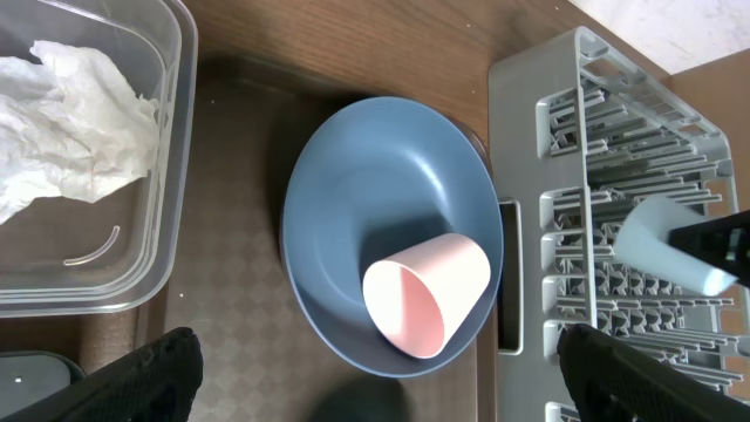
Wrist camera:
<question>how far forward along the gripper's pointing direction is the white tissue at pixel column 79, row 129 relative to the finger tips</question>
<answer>9.0cm</answer>
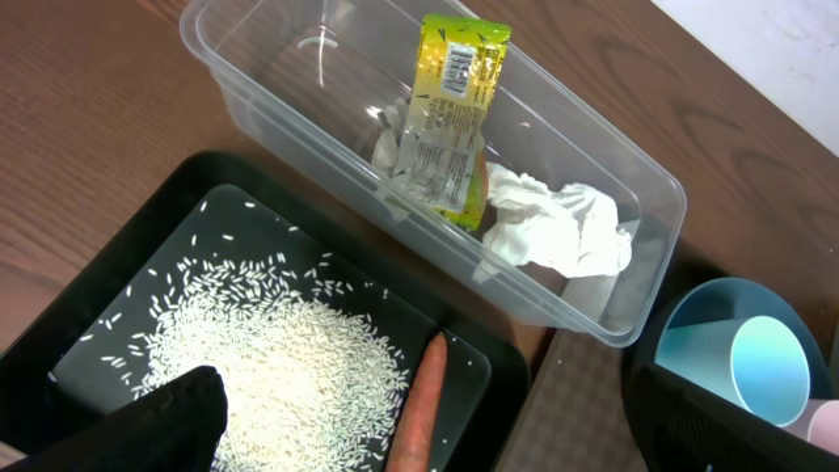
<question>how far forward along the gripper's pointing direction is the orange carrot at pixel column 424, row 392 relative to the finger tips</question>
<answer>14.5cm</answer>
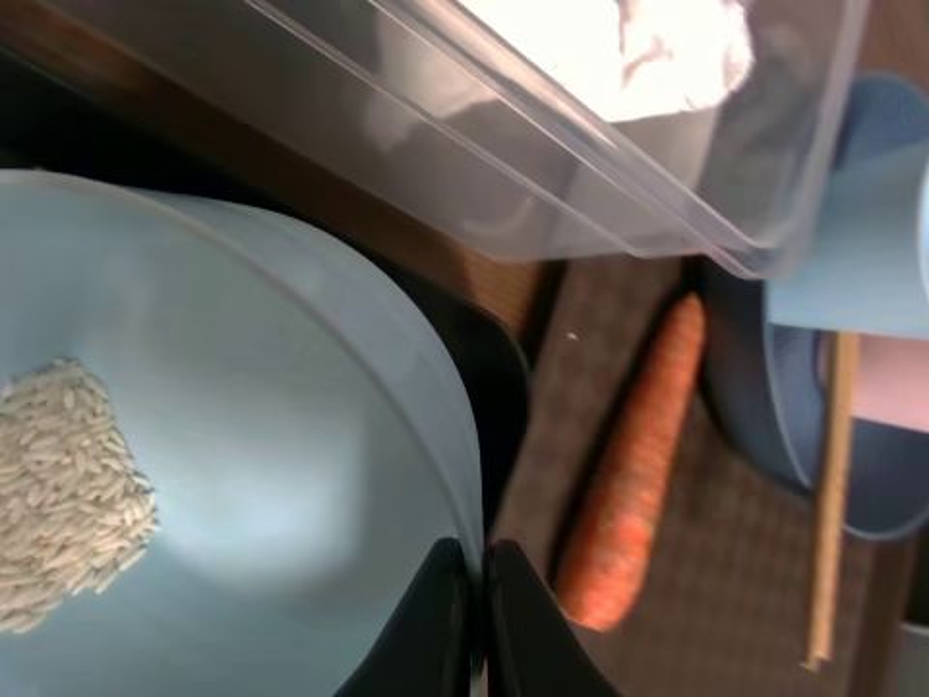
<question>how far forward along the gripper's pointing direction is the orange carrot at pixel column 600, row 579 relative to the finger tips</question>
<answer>8.7cm</answer>
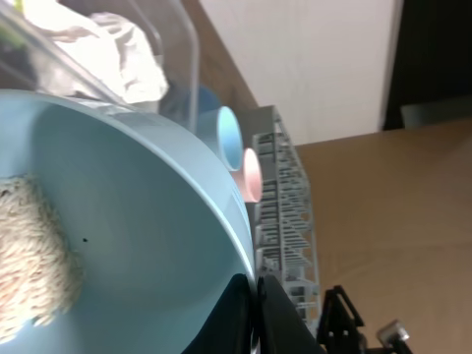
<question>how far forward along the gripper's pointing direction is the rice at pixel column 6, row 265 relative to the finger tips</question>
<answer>2.5cm</answer>
